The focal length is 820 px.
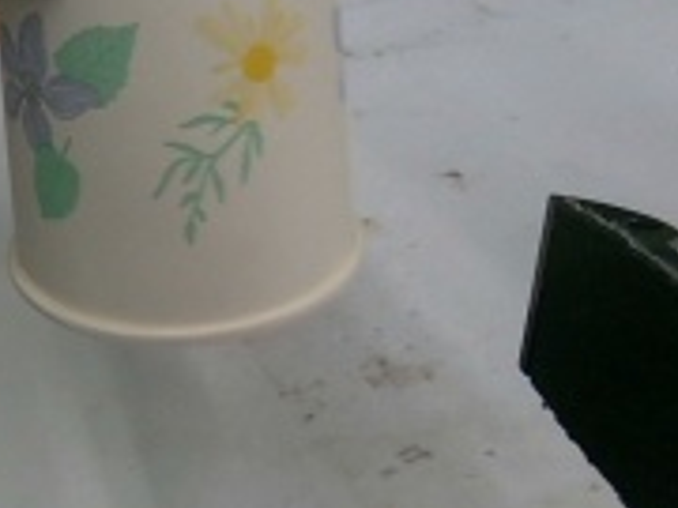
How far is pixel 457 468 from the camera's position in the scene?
0.754 feet

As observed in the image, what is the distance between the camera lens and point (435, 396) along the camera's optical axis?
0.250 metres

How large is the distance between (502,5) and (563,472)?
0.324 metres

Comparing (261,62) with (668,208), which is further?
(668,208)

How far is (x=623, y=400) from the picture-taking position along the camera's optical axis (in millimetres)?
98

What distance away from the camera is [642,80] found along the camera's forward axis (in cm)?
42.2

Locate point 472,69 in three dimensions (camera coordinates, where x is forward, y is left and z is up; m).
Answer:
(0.424, -0.062, 0.089)

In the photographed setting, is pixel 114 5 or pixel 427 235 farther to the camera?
pixel 427 235

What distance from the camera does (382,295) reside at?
0.283 meters

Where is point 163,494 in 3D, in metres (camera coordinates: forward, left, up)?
(0.212, 0.047, -0.064)

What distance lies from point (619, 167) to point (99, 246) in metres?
0.275

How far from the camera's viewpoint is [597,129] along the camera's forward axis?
0.383 meters

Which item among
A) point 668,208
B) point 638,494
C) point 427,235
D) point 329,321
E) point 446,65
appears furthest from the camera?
point 446,65

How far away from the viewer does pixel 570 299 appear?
0.354 feet

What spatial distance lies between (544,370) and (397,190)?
223 millimetres

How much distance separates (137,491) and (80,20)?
13.9cm

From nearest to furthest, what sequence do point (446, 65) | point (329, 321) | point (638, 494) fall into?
1. point (638, 494)
2. point (329, 321)
3. point (446, 65)

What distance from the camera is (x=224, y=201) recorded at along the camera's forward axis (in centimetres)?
12.7

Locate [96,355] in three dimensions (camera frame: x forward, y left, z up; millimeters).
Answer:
(248, 76, -32)

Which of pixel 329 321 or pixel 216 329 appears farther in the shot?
pixel 329 321

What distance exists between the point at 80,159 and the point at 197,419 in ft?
0.417

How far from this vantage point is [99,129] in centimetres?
12.0

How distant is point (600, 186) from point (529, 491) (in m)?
0.158
